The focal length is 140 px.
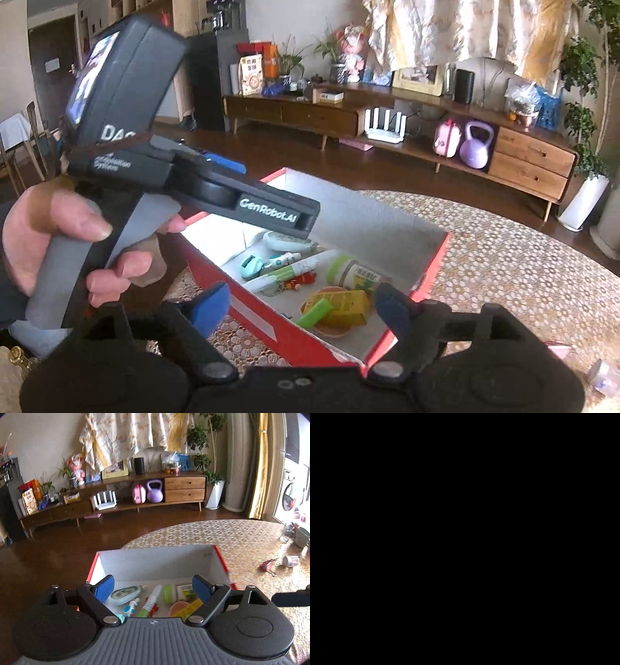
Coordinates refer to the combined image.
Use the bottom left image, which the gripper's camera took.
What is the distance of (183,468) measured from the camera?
1700mm

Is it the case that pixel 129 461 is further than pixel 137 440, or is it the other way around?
pixel 129 461

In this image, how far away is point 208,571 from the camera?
36.3 cm

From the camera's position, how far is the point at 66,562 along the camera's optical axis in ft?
3.95

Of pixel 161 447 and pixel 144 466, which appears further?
pixel 144 466

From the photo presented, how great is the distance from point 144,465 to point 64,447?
3.619 ft

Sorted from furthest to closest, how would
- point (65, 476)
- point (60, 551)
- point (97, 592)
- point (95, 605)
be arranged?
point (65, 476) → point (60, 551) → point (97, 592) → point (95, 605)

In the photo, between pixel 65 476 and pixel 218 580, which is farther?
pixel 65 476

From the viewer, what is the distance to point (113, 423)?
1204 millimetres

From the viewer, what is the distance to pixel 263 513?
4.961 ft

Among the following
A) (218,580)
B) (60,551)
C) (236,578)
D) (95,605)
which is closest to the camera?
(95,605)

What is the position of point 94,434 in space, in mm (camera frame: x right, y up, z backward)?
(-667, 1221, -1203)

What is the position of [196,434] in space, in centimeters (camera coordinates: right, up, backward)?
(47.7, 120.6, -124.0)

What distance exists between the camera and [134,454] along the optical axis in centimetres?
154.1

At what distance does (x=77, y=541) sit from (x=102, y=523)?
388 mm

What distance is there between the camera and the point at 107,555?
1.085ft

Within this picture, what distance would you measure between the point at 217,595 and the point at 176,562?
0.869 ft

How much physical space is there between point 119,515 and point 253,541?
1615 mm

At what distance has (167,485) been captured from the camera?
152.2cm

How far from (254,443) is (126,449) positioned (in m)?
1.54

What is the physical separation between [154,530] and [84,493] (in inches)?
37.35

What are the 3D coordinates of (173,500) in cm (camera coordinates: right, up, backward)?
(22.4, 48.6, -163.6)

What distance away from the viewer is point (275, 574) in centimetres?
34.1
